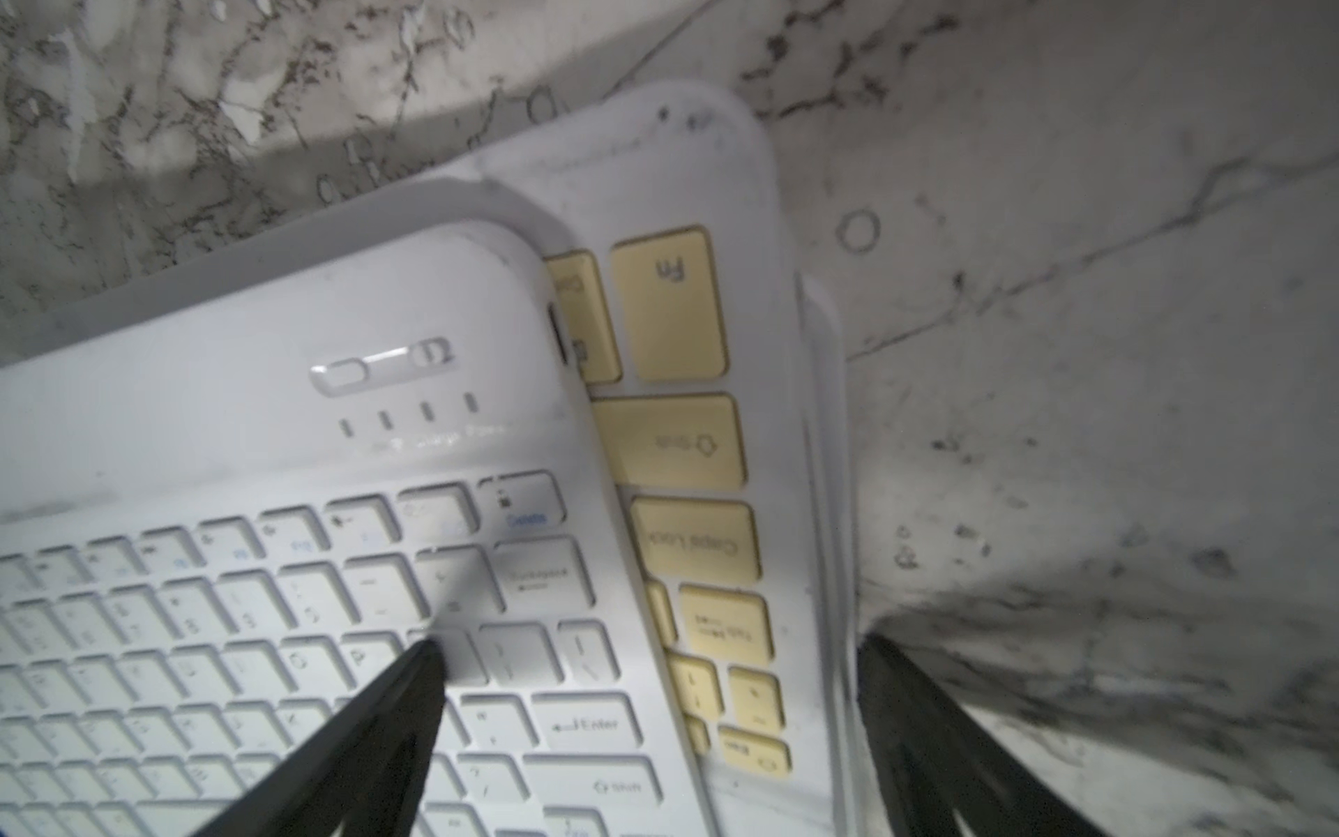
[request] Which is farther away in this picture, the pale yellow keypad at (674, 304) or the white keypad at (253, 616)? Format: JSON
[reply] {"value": "white keypad"}
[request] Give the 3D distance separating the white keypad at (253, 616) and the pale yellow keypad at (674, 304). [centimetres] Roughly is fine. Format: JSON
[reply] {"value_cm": 12}
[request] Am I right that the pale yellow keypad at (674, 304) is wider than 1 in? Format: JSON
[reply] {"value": false}
